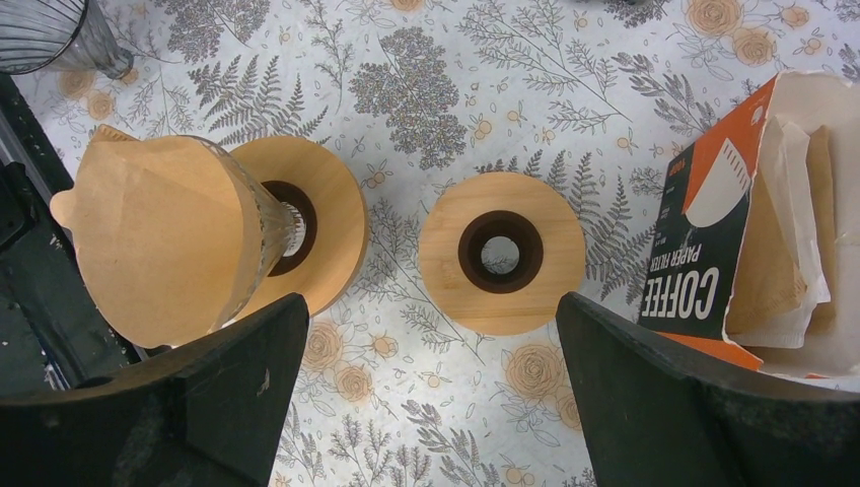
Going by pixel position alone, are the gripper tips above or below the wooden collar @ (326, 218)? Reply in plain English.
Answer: In the image, the gripper tips are below the wooden collar @ (326, 218).
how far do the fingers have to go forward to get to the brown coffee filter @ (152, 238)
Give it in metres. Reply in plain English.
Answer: The brown coffee filter @ (152, 238) lies ahead of the gripper tips, along the gripper axis, by 0.050 m.
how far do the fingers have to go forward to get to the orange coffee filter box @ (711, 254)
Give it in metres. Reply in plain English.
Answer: The orange coffee filter box @ (711, 254) lies ahead of the gripper tips, along the gripper axis, by 0.062 m.
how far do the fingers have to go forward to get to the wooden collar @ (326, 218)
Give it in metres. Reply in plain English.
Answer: The wooden collar @ (326, 218) lies ahead of the gripper tips, along the gripper axis, by 0.104 m.
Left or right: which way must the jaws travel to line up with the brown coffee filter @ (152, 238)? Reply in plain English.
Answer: Relative to my fingers, the brown coffee filter @ (152, 238) is on my left.
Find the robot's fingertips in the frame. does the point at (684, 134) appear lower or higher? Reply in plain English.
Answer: In the frame, the point at (684, 134) appears higher than the robot's fingertips.
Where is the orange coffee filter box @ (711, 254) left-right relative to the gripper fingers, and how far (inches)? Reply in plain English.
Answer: Laterally, the orange coffee filter box @ (711, 254) lies away from the gripper tips by 5.7 in right.
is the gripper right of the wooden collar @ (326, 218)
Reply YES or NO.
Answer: YES.
